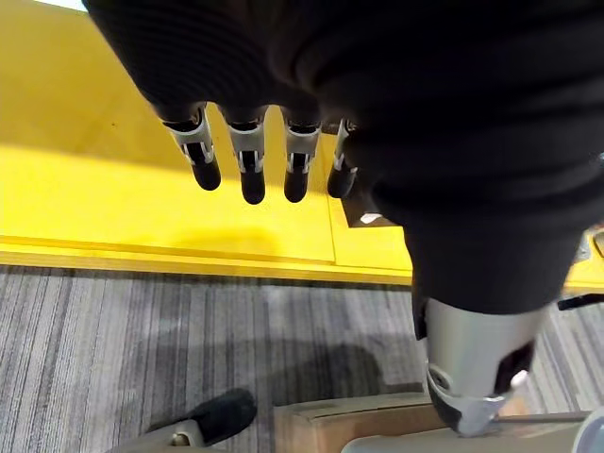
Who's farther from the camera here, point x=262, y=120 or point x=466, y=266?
point x=262, y=120
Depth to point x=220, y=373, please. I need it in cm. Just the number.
56.3
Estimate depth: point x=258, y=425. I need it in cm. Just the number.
54.7
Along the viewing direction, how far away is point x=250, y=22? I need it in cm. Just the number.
6.5
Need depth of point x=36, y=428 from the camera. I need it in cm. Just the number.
45.9
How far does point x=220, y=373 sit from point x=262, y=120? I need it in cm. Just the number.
56.1
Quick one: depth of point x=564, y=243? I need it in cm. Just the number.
6.1
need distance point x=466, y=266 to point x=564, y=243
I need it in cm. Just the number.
2.0
